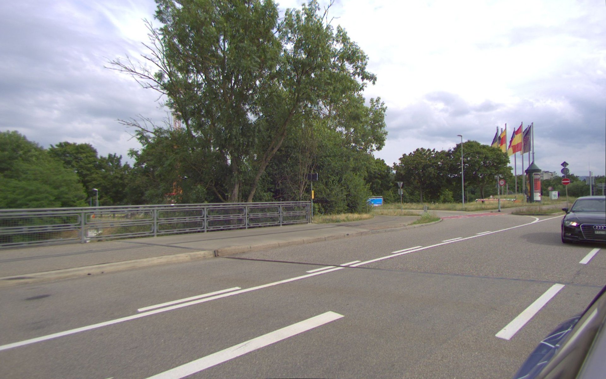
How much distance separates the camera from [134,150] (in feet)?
40.7

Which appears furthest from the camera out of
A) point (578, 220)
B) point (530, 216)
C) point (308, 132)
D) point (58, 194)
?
point (58, 194)

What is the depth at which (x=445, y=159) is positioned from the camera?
6471 cm

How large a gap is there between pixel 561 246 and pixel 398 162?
207ft

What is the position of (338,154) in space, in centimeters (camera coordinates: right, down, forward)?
(253, -197, 2028)

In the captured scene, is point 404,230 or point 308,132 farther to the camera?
point 308,132

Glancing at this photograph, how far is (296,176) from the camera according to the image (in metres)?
18.1

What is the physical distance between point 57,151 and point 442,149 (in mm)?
79589

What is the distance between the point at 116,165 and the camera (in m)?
59.9

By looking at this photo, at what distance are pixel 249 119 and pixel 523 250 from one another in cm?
1044

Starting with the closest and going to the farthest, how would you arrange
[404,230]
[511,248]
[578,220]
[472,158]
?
[511,248] → [578,220] → [404,230] → [472,158]

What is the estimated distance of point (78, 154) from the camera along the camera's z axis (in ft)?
203

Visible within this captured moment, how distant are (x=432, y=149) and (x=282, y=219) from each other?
61225mm

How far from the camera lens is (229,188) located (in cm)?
1311

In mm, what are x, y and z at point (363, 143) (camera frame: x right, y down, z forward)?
(5649, -3597, 27496)

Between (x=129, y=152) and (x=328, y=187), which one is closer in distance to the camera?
(x=129, y=152)

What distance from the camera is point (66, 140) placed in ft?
211

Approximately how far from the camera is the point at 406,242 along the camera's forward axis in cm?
986

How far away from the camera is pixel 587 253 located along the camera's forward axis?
7.56m

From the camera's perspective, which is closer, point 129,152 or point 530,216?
point 129,152

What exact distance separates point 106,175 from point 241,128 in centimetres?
5625

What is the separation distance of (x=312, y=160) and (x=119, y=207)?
12.1m

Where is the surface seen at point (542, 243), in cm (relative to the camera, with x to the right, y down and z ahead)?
(708, 162, 911)
